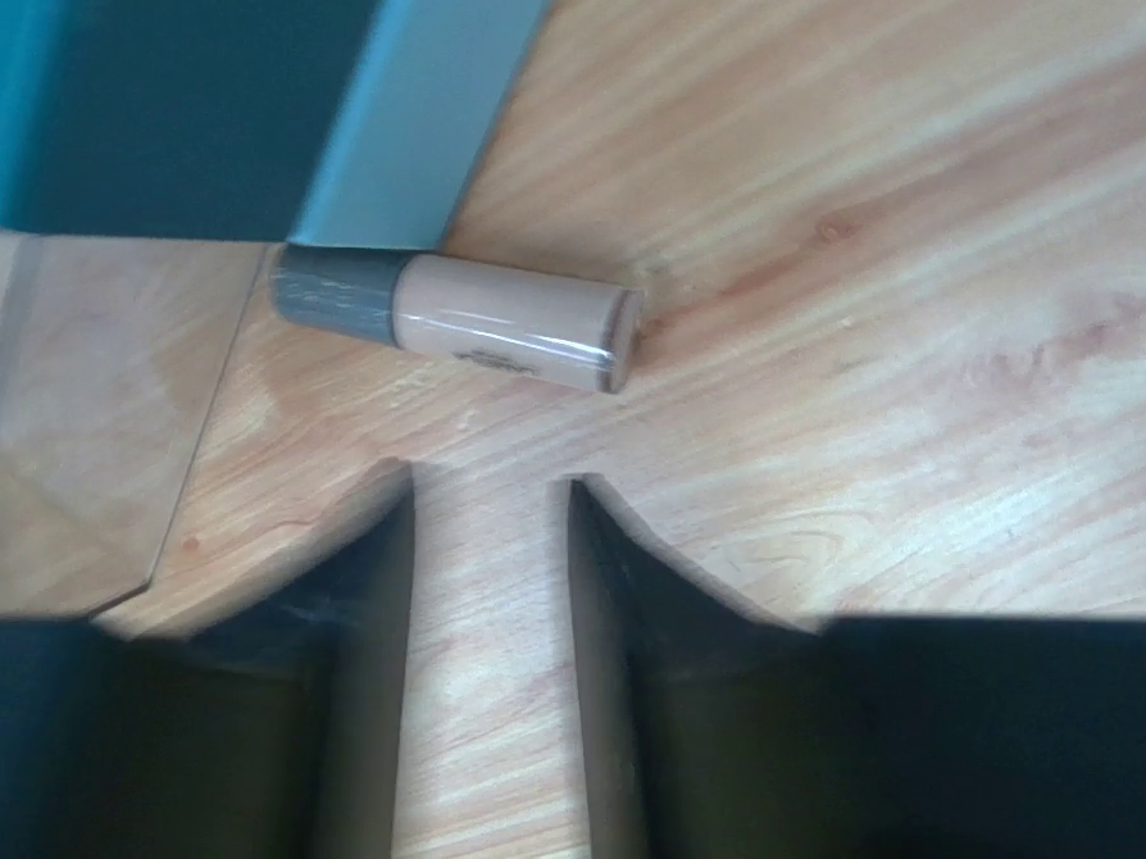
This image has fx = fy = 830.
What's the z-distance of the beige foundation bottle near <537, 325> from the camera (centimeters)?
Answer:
23.4 cm
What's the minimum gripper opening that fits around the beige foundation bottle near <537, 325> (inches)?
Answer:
1.1 in
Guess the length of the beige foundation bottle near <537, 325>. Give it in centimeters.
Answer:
11.5 cm
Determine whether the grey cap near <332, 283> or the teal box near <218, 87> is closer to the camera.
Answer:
the teal box
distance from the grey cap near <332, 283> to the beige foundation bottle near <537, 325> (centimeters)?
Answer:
6.7 cm
